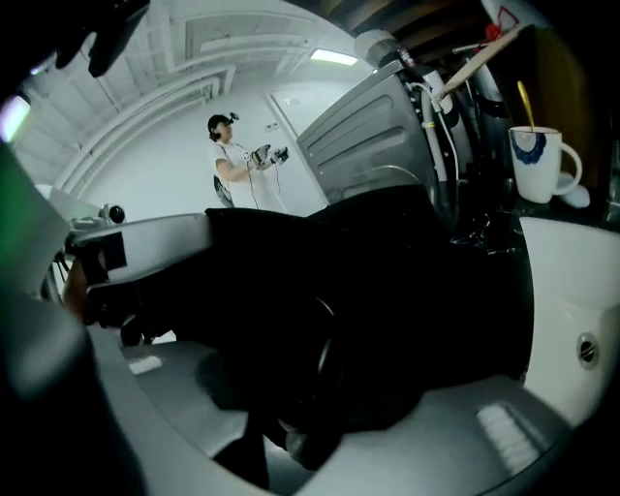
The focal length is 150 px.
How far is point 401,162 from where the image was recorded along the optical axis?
0.364 m

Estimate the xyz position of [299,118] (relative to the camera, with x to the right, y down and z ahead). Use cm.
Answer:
(-14.3, -196.2, 181.0)

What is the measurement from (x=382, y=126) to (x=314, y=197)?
1.845 meters

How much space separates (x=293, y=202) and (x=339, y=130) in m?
1.569

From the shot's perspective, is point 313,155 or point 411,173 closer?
point 411,173

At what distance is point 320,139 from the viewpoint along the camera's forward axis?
1.680 ft

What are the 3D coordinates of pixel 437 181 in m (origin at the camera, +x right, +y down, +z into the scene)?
(0.370, -0.191, 0.323)

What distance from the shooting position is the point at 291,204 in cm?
193.7

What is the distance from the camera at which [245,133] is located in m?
1.490

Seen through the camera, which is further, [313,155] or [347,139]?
[313,155]

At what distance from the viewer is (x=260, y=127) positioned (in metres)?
1.565

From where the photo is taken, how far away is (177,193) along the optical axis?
122.4cm

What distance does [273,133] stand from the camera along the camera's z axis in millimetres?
1671

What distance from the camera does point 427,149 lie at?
0.935ft

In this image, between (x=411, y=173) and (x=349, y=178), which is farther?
(x=349, y=178)

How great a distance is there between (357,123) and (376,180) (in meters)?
0.203

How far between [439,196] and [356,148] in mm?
312
